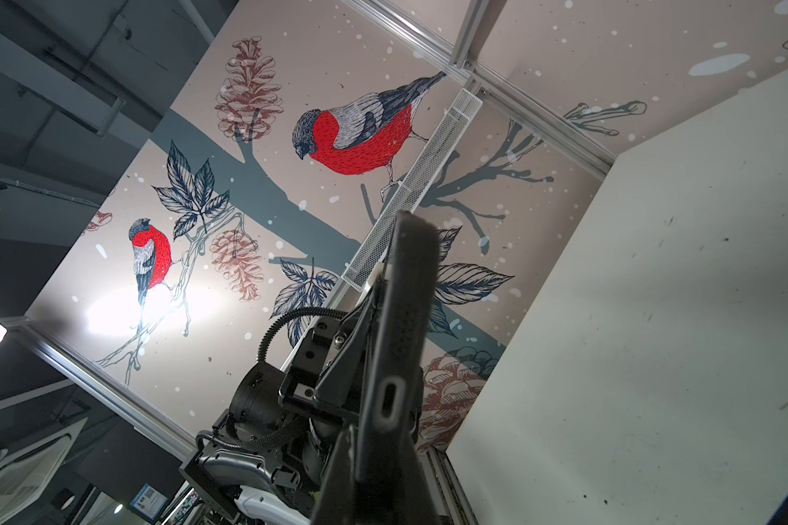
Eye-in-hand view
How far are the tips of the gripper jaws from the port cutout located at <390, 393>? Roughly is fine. ~0.04 m
